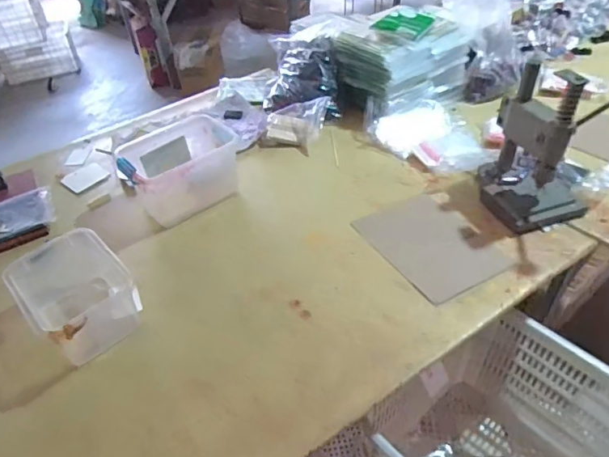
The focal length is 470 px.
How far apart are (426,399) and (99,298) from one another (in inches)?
31.78

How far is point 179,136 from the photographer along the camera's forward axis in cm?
121.2

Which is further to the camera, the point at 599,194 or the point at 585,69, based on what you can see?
the point at 585,69

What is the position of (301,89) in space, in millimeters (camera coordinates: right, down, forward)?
(-16, -439, 1490)

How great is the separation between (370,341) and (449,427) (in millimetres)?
438

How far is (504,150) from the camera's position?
44.81 inches

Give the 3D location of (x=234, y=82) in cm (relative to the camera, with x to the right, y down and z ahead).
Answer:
(-27.1, -55.6, 177.3)

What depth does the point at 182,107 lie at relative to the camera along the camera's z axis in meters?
1.60

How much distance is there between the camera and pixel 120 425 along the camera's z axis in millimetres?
793

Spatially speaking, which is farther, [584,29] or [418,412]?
[584,29]

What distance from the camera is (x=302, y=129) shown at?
138.5 centimetres

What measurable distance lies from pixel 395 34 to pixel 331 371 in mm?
996

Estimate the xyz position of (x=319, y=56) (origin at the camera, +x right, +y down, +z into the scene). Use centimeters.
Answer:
(4.0, -54.6, 150.3)

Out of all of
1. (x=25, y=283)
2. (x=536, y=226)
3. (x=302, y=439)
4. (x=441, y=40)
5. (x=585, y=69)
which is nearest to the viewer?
(x=302, y=439)

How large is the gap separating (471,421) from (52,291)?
3.358ft

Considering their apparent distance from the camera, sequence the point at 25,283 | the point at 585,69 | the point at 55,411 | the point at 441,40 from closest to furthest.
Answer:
the point at 55,411 → the point at 25,283 → the point at 441,40 → the point at 585,69

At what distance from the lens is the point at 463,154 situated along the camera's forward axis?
47.14 inches

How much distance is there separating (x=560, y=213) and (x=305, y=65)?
85.2cm

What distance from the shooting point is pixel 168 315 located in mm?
921

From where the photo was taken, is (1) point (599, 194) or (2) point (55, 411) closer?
(2) point (55, 411)

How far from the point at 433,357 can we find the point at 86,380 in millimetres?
620

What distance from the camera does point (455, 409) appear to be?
1.16 meters

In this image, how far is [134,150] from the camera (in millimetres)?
1158
